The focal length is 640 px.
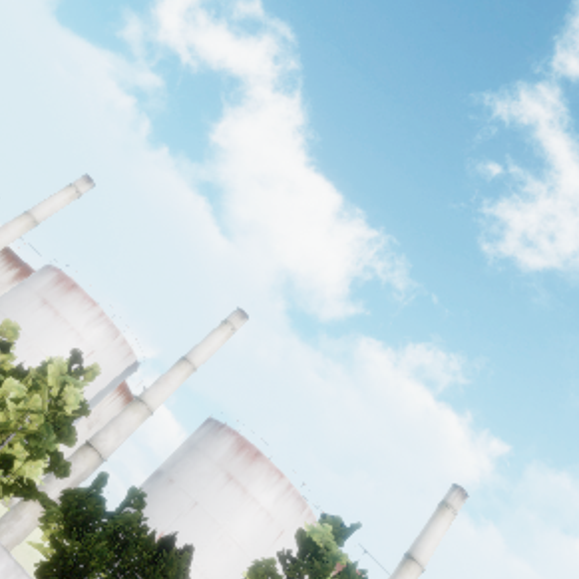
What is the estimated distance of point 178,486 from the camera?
5223cm

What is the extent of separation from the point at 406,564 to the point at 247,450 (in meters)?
14.5

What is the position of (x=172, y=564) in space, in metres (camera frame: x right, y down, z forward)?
(-4.06, 9.83, 25.81)

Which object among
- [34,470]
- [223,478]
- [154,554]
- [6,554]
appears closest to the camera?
[6,554]

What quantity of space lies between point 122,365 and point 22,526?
596 inches

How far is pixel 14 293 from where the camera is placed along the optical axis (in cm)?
5975

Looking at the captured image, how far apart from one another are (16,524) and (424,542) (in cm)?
2935

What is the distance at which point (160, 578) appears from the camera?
25.1 metres

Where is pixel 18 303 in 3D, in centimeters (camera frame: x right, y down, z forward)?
(-2263, 59, 5845)

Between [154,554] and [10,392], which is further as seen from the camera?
[154,554]

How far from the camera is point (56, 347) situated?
188ft

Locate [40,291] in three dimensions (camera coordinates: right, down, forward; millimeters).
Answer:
(-21096, -414, 58977)

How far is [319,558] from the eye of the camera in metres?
24.3

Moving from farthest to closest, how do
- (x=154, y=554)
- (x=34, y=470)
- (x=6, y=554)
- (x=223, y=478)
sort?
1. (x=223, y=478)
2. (x=154, y=554)
3. (x=34, y=470)
4. (x=6, y=554)

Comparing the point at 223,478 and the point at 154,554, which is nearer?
the point at 154,554

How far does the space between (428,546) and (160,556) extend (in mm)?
29801

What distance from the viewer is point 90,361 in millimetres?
58703

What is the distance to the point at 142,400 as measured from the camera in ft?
180

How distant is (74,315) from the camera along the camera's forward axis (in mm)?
58165

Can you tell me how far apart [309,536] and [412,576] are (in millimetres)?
28284

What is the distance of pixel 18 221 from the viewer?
61742 millimetres

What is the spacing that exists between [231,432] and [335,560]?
31.0 m

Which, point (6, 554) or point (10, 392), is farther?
point (10, 392)
